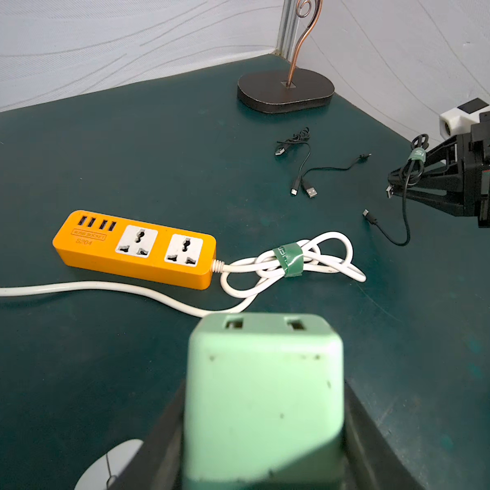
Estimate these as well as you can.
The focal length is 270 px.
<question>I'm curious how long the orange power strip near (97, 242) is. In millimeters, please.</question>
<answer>156 mm</answer>
